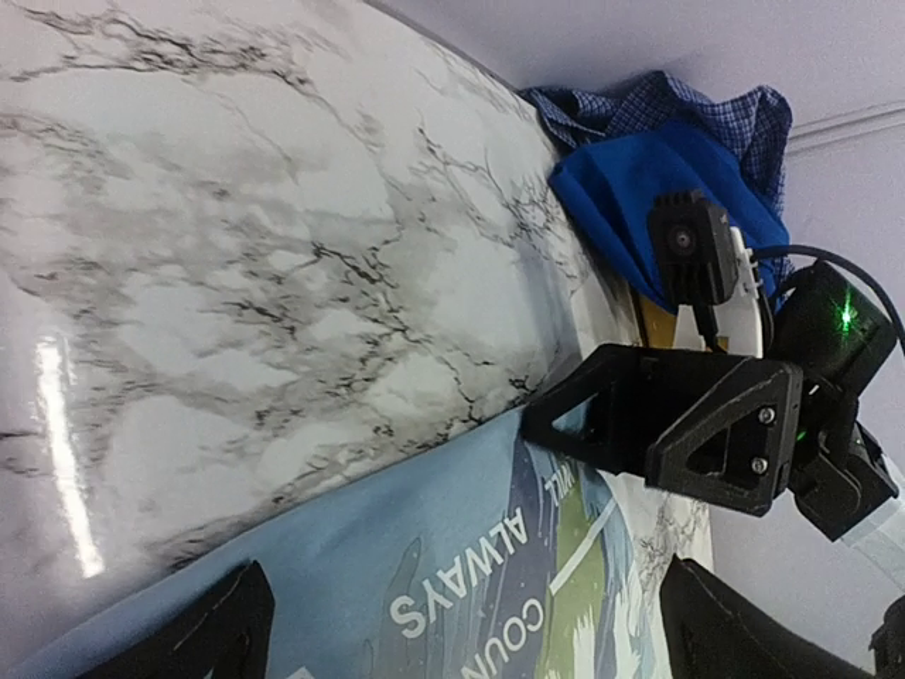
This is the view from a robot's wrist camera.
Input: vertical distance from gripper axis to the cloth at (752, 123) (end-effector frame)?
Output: 0.123 m up.
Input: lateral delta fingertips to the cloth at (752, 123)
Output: 0.222 m to the right.
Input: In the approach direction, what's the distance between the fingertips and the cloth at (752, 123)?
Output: 0.275 m.
